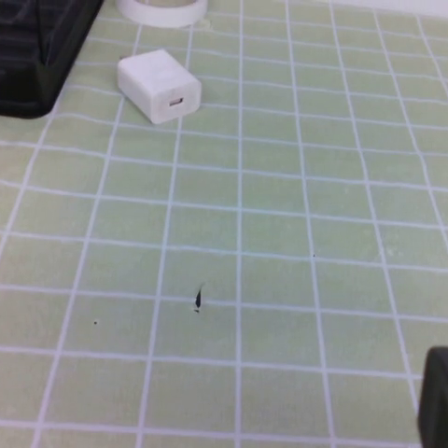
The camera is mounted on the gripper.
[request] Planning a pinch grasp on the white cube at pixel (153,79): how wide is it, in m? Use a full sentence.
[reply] Edge to edge, the white cube at pixel (153,79) spans 0.063 m.
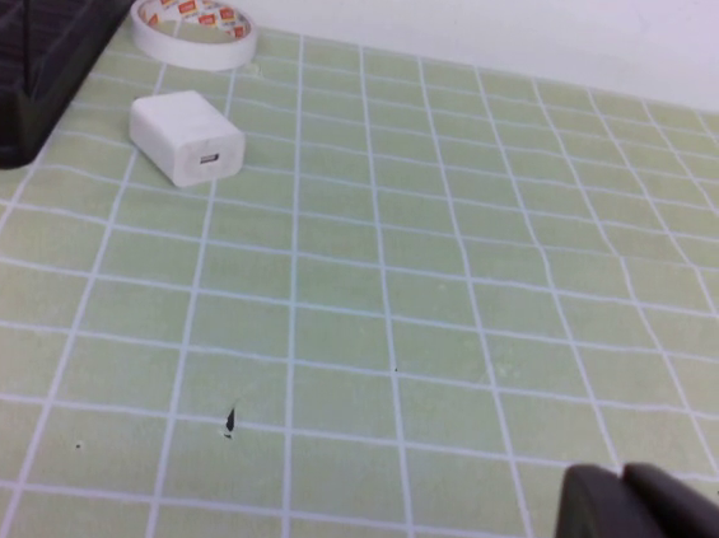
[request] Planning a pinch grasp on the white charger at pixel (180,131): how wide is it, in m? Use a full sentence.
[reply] Edge to edge, the white charger at pixel (180,131) spans 0.065 m.
